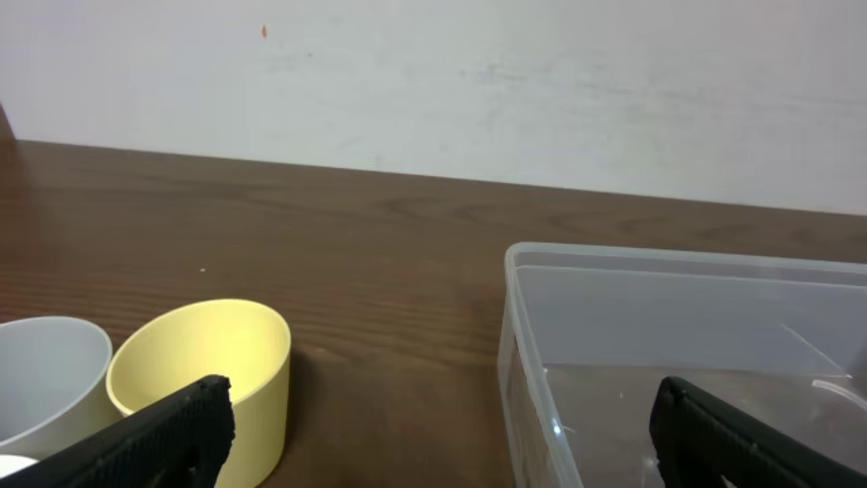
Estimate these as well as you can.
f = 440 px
Operator: Is the pale grey cup at pixel x=56, y=347 positioned less than 4 in from the arm's fingertips?
Robot: nope
Operator: Still short of the yellow cup at pixel x=224, y=338 after the jaws advance 8 in straight ahead?
Robot: nope
Operator: how far is the container at pixel x=625, y=317 away from the gripper tips
Reply in plain English.
Robot: From the end effector fingertips to the container at pixel x=625, y=317 it is 10.0 in.
Operator: Is the tool tip left of the yellow cup at pixel x=224, y=338?
Robot: nope
